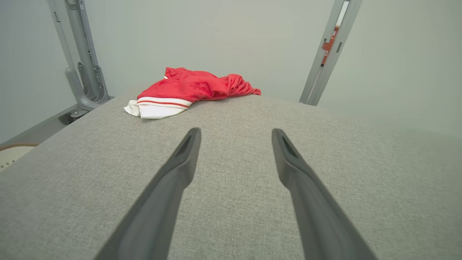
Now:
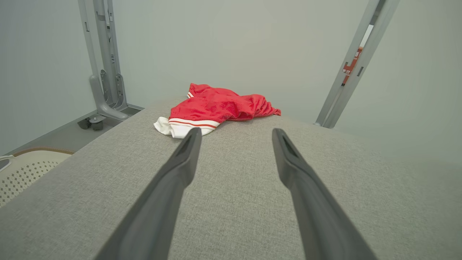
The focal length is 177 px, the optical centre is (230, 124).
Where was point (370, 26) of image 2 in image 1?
[345, 3]
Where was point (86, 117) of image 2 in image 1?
[66, 112]
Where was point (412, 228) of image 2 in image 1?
[379, 188]
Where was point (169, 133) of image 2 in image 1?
[139, 114]
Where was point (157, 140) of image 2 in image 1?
[127, 122]
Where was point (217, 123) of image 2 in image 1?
[189, 102]
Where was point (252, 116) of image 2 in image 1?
[227, 95]
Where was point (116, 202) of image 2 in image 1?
[81, 180]
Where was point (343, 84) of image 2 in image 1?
[322, 65]
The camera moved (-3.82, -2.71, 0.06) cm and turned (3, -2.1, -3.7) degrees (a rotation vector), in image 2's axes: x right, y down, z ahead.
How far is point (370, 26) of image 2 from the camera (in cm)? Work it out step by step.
In image 1: (345, 3)
Lens distortion: small
Corrected for the turn = (345, 3) rotated by (-3, 2.1, 3.7) degrees = (358, 21)
Parallax in x = 358 - 370 = -12 px
Pixels from centre = 358 - 230 = 128 px
Depth = (focal length · move right - pixels from centre · move ahead) / parallax = (177 · (-3.82) - 128 · 0.06) / (-12) = (-676.14 - 7.68) / (-12) = -683.82 / (-12) = 57.0 cm
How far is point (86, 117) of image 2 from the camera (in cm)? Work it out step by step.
In image 1: (66, 112)
Lens distortion: too large to triangulate
Depth ≈ 80.3 cm
